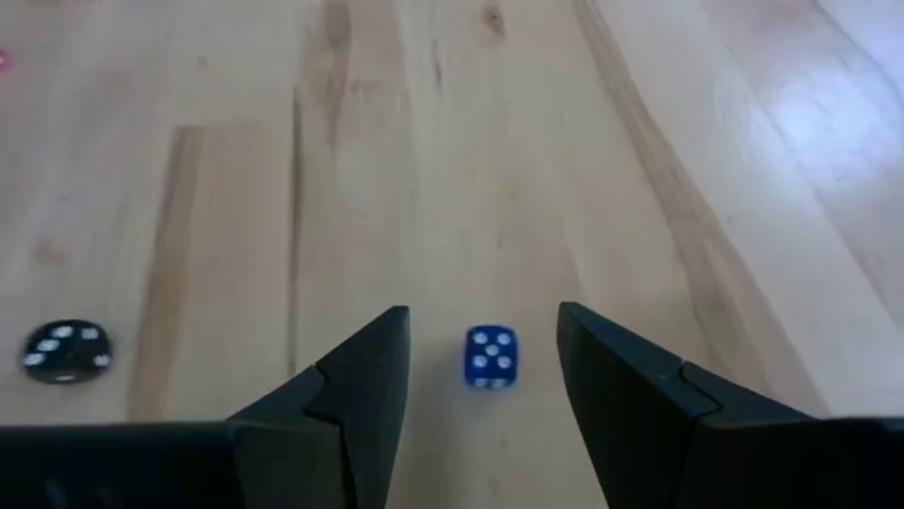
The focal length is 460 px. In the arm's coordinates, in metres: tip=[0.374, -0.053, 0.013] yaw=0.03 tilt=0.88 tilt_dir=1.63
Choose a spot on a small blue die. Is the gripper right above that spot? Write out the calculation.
Small blue die: pixel (490, 355)
Going straight down, the gripper lands at: (491, 341)
Offset right in the picture ≈ 0.000 m
Offset up in the picture ≈ -0.003 m
Picture right, in the arm's axes = (cos(yaw), sin(yaw)) = (cos(0.03), sin(0.03)) = (1.000, 0.030)
Picture up, in the arm's axes = (-sin(yaw), cos(yaw)) = (-0.030, 1.000)
Move = offset right · picture right + offset up · picture up = 0.000 · (1.000, 0.030) + (-0.003) · (-0.030, 1.000) = (0.000, -0.003) m
Goal = tip + move = (0.374, -0.053) + (0.000, -0.003) = (0.374, -0.056) m
Distance to move = √(0.000² + (-0.003)²) = 0.003 m
Lined up (within 0.02 m)? 0.003 < 0.02, so yes
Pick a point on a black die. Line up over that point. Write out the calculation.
Black die: pixel (64, 351)
Going straight down, the gripper lands at: (491, 341)
Offset right in the picture ≈ -0.110 m
Offset up in the picture ≈ -0.002 m
Picture right, in the arm's axes = (cos(yaw), sin(yaw)) = (cos(0.03), sin(0.03)) = (1.000, 0.030)
Picture up, in the arm's axes = (-sin(yaw), cos(yaw)) = (-0.030, 1.000)
Move = offset right · picture right + offset up · picture up = -0.110 · (1.000, 0.030) + (-0.002) · (-0.030, 1.000) = (-0.110, -0.005) m
Goal = tip + move = (0.374, -0.053) + (-0.110, -0.005) = (0.264, -0.058) m
Distance to move = √((-0.110)² + (-0.005)²) = 0.110 m
Lined up already (within 0.02 m)? 0.110 ≥ 0.02, so no
